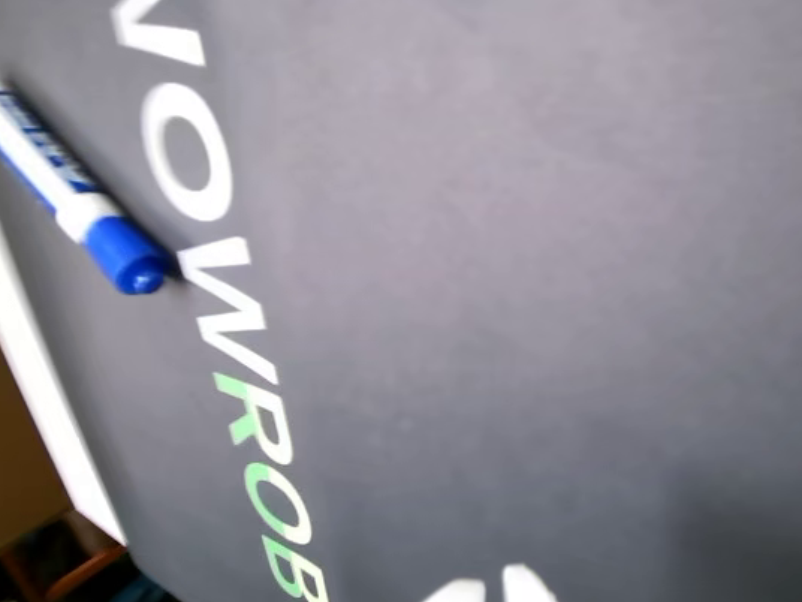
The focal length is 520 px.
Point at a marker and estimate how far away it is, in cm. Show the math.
Location: (90, 217)
Opposite edges: (50, 209), (86, 174)
Apparent size = √((86 - 50)² + (209 - 174)²) = 50 px
Physical size ≈ 1.7 cm
Depth = focal length · physical size / apparent size = 520 · 1.7 / 50 = 17.7 cm
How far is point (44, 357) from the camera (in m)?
0.296
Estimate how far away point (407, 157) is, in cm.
11.1
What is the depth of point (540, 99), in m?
0.091
